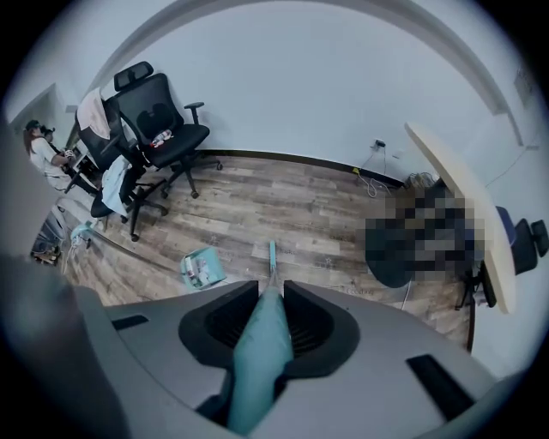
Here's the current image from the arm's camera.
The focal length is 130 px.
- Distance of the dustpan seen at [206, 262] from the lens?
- 77.6 centimetres
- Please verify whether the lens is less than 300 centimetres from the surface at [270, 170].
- yep
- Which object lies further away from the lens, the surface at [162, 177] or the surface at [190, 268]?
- the surface at [162, 177]
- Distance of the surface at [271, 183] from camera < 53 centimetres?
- nope
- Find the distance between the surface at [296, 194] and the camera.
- 106.3 centimetres
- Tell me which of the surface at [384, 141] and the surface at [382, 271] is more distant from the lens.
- the surface at [384, 141]
